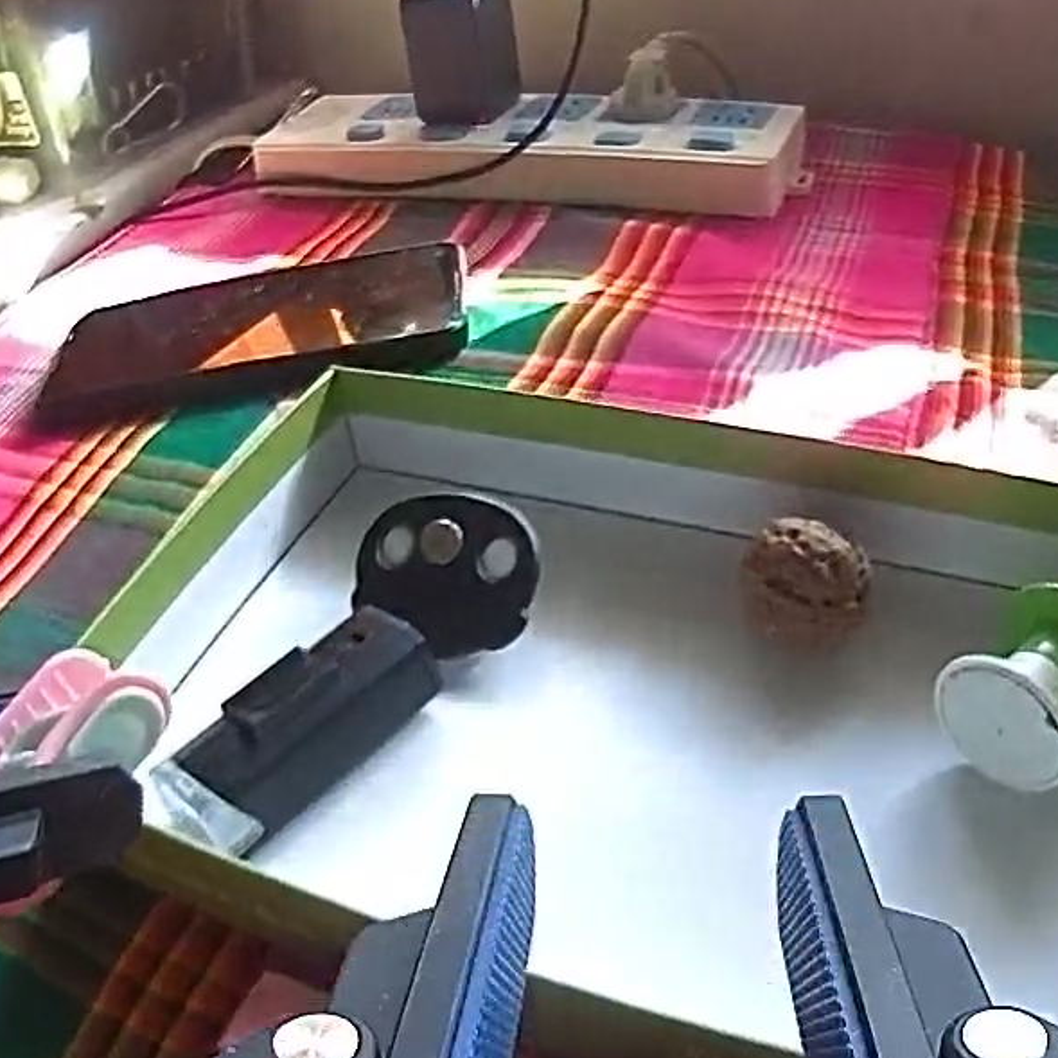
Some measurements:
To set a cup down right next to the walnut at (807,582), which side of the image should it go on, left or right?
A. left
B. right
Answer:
B. right
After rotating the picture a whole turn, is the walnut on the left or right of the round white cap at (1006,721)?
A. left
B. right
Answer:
A. left
